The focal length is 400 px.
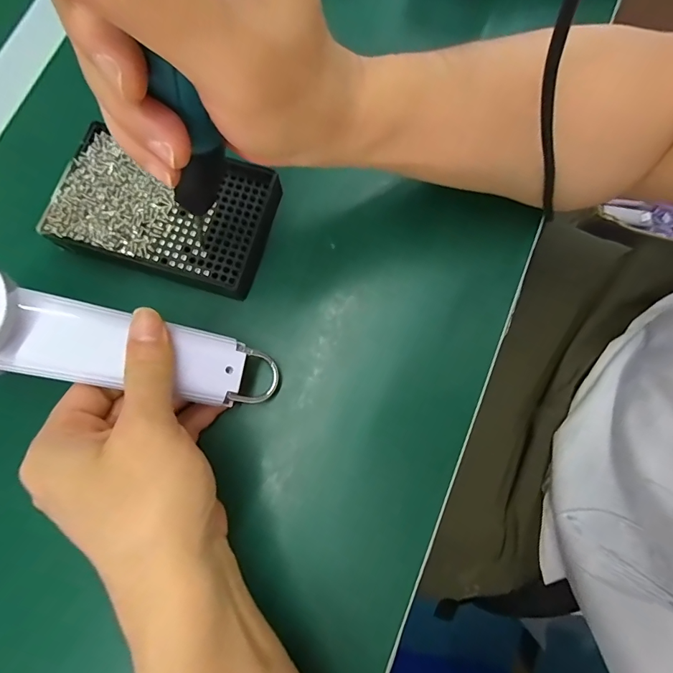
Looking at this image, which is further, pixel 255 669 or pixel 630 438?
pixel 630 438

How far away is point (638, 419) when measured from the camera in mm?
308

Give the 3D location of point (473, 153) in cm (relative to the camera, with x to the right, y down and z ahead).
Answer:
(7.3, -9.7, 21.2)

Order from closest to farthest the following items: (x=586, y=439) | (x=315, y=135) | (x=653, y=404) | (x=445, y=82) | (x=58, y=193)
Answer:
(x=315, y=135) → (x=445, y=82) → (x=58, y=193) → (x=653, y=404) → (x=586, y=439)

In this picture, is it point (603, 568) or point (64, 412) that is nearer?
point (64, 412)

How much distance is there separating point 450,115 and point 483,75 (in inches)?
1.00

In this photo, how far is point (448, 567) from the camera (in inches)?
15.15

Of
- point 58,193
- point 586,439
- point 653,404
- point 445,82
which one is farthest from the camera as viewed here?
point 586,439

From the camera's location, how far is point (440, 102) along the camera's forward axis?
0.184 m

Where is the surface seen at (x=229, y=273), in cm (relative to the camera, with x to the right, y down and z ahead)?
(-7.1, -4.2, 26.5)

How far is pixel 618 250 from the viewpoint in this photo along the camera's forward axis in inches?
18.69

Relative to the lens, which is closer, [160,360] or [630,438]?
[160,360]

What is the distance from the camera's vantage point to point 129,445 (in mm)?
167

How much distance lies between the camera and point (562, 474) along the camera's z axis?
0.332 meters

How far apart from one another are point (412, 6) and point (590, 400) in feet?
1.229

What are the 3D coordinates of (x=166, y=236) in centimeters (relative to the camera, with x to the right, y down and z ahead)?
(-11.5, -6.7, 26.8)

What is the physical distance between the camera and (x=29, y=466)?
0.173 meters

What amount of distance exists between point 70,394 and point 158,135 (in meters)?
0.139

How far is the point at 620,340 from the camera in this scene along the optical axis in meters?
0.376

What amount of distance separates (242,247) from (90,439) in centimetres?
14.6

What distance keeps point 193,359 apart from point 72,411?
62 mm

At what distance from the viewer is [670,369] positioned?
0.298m

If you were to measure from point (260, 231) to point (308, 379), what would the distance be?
10.6cm
